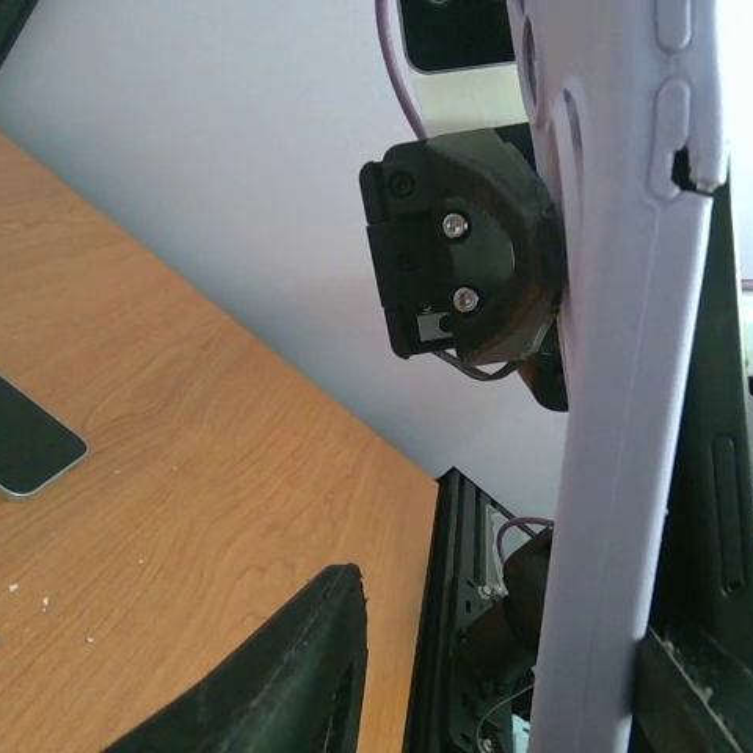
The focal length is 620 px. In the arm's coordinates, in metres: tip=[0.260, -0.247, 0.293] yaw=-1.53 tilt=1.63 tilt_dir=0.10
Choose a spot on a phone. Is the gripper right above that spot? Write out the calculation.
Phone: pixel (24, 447)
Spot straight below the gripper: below the picture
Gap right in the picture ≈ -0.144 m
Gap up in the picture ≈ 0.270 m
Picture right, in the arm's axes = (cos(yaw), sin(yaw)) = (cos(-1.53), sin(-1.53)) = (0.041, -0.999)
Picture up, in the arm's axes = (-sin(yaw), cos(yaw)) = (0.999, 0.041)
Move = gap right × picture right + gap up × picture up = -0.144 × (0.041, -0.999) + 0.270 × (0.999, 0.041) = (0.264, 0.155) m
Goal = tip + move = (0.260, -0.247) + (0.264, 0.155) = (0.524, -0.092) m
Length of the move = √(0.264² + 0.155²) = 0.306 m
Lined up (within 0.02 m)? 0.306 ≥ 0.02, so no
